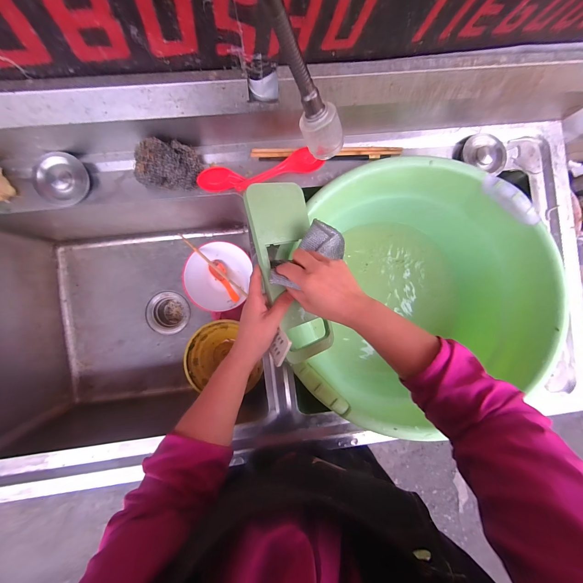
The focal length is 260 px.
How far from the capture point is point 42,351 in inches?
23.48

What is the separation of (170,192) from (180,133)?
9.3 cm

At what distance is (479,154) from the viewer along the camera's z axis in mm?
482

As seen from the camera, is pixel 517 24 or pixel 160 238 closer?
pixel 517 24

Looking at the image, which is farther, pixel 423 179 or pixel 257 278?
pixel 423 179

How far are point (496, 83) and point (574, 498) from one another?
1.698ft

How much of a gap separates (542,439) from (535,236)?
1.195ft

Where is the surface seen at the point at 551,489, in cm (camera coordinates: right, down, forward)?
(19.3, 14.7, 19.5)

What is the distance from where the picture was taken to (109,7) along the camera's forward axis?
0.270m

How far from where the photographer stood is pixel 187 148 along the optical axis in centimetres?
41.9

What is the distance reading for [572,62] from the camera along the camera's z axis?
0.389 meters

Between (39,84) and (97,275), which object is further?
(97,275)

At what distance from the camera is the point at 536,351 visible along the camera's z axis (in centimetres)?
46.2

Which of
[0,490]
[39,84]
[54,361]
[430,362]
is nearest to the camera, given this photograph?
[430,362]

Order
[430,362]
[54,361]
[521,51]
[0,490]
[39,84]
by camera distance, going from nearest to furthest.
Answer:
[430,362] < [39,84] < [521,51] < [0,490] < [54,361]

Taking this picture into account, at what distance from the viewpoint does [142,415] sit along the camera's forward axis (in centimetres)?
59.1

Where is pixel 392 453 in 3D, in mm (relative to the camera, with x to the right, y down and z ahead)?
(476, 762, 1239)

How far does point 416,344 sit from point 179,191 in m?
0.437

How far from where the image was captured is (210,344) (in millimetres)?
622

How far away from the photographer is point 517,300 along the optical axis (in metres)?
0.489

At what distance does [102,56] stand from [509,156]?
0.674 meters

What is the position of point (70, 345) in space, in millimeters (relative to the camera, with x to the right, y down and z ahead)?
(-555, 135, 659)

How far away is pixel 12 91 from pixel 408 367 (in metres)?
0.597
